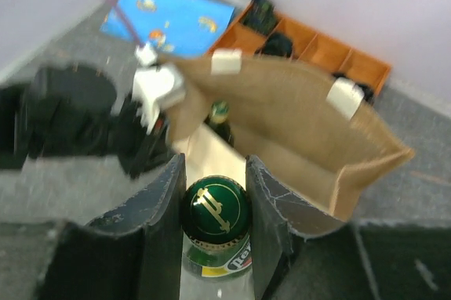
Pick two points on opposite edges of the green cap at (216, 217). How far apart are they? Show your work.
Physical size: about 2.7 cm
Edges: (216, 175), (216, 249)
Size in the image = 249 - 175 = 74 px
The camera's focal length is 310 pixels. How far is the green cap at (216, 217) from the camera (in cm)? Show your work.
Distance from the camera = focal length * physical size / size in the image = 310 * 2.7 / 74 = 11.3 cm
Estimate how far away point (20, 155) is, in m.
0.302
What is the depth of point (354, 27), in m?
0.636
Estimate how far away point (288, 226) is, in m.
0.066
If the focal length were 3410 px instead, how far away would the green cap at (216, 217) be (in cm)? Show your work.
Distance from the camera = focal length * physical size / size in the image = 3410 * 2.7 / 74 = 124.4 cm
